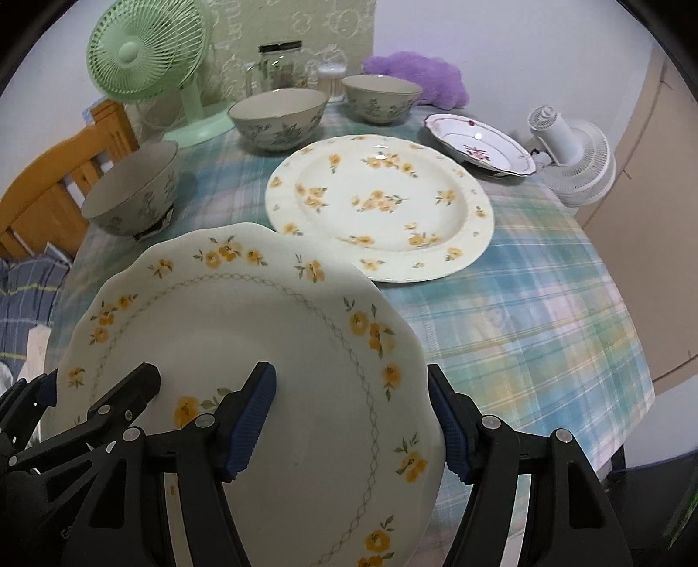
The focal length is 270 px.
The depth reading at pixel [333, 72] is 355 mm.
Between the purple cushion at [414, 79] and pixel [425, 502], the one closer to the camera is pixel [425, 502].
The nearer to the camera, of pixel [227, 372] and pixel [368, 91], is pixel [227, 372].
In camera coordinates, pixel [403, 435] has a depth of 88 mm.
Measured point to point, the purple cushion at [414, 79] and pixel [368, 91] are 196 mm apart.
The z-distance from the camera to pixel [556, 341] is 181 mm.
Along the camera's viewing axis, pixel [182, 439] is 61 mm out.
